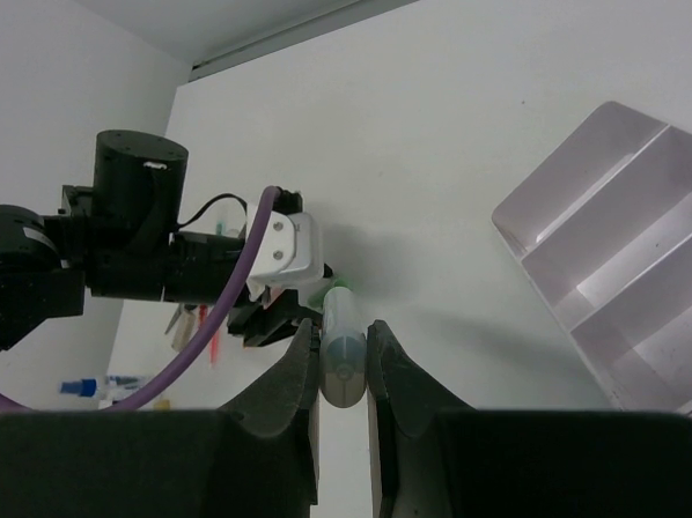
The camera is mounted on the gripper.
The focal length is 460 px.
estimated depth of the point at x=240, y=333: 39 centimetres
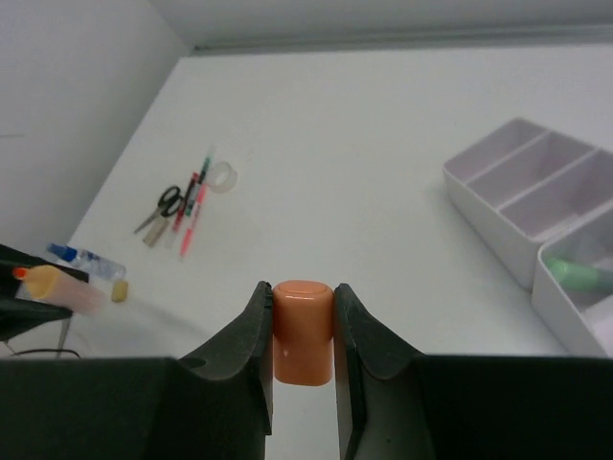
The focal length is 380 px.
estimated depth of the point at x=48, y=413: 3 centimetres
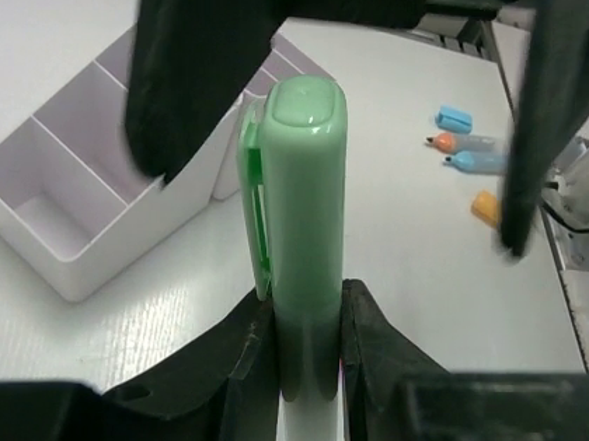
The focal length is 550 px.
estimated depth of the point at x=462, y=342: 47 centimetres
